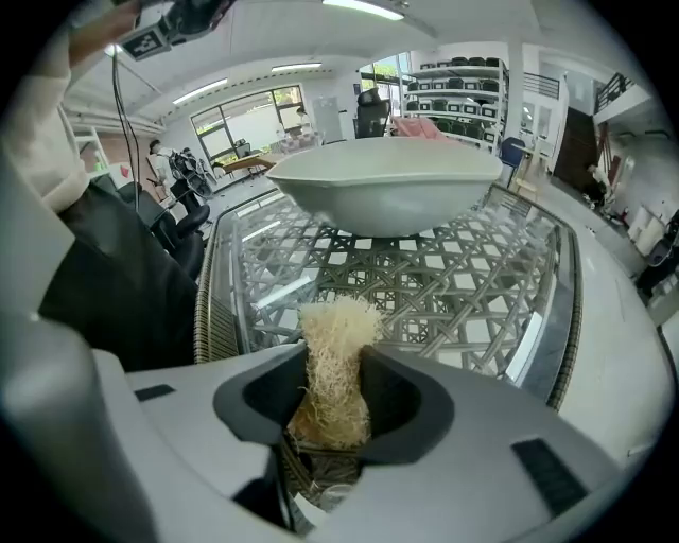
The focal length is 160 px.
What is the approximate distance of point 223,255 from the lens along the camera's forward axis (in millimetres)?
268

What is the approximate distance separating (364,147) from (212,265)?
0.519 metres

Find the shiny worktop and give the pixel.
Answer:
[271, 292]

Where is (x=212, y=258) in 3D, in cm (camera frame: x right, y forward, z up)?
(-22.9, 25.2, 1.9)

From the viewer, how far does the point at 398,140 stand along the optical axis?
393 millimetres

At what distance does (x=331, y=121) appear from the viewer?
4159mm

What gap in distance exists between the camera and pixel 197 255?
0.706m

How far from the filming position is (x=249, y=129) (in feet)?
12.054

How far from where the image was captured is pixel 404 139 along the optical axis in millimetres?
384

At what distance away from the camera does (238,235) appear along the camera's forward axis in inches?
12.20

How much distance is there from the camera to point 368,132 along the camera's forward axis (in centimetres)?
135.9

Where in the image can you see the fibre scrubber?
(337,319)

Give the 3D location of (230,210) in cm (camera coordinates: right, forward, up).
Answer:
(-29.0, 37.7, 15.8)
